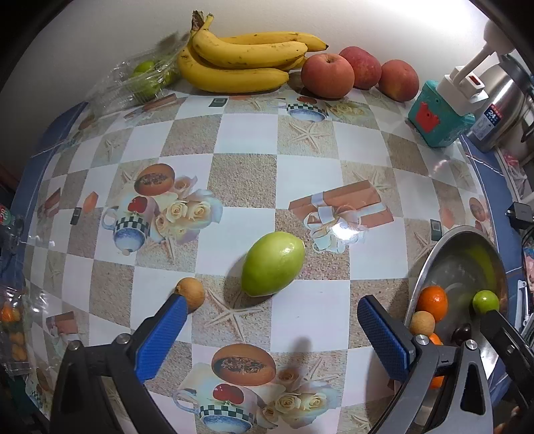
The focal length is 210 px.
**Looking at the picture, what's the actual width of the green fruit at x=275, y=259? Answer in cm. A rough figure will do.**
Just about 4 cm.

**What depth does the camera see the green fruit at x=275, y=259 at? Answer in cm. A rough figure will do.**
Around 13 cm.

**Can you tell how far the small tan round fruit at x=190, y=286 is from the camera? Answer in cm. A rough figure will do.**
I'd estimate 14 cm.

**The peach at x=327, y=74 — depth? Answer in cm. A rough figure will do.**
I'd say 19 cm.

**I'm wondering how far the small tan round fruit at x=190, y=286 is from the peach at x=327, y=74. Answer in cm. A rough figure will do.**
approx 28 cm

